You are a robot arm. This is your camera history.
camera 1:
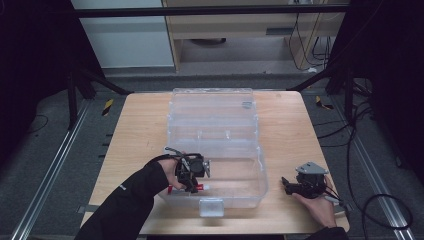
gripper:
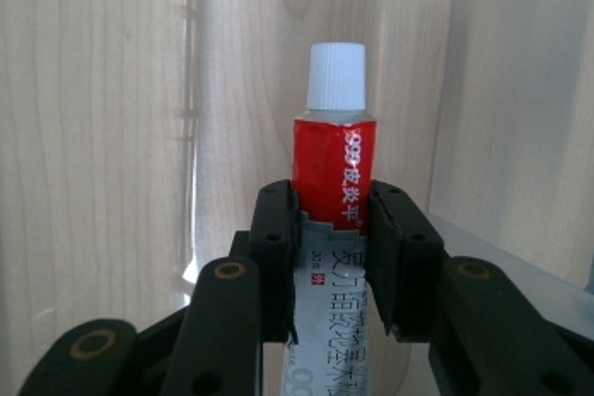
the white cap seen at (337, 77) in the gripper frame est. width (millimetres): 14
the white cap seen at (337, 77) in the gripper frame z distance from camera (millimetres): 91
